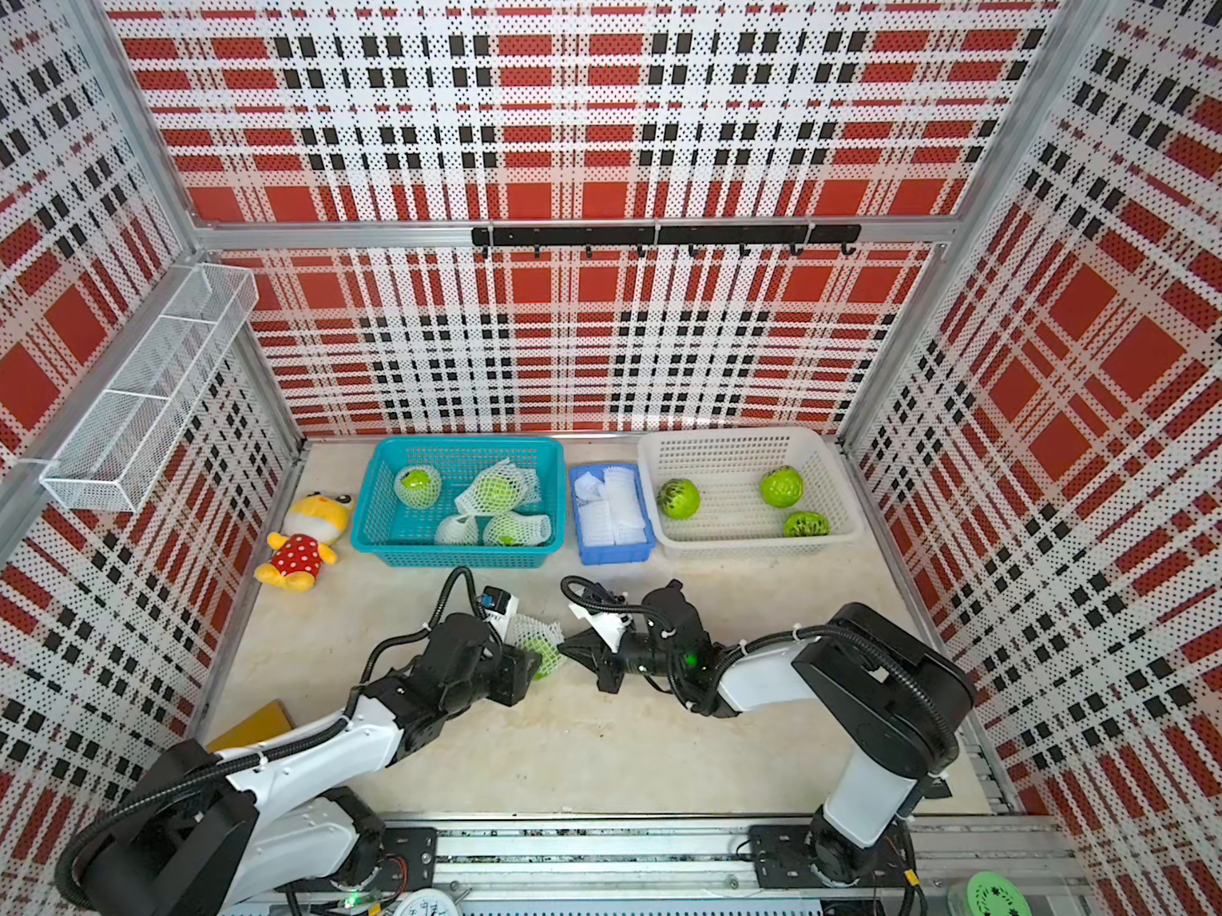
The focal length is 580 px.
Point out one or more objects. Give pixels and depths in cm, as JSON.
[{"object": "white perforated plastic basket", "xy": [745, 519], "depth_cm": 109.8}, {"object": "teal plastic basket", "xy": [467, 501], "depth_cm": 100.0}, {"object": "yellow red plush toy", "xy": [319, 519], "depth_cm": 101.4}]
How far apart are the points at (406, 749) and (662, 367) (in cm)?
84.9
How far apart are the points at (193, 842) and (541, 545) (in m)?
0.633
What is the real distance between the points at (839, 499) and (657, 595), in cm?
45.8
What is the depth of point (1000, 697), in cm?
86.8
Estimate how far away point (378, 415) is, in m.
1.248
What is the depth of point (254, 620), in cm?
97.6
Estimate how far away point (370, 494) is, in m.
1.026
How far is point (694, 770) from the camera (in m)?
0.824
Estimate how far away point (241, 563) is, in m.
1.085
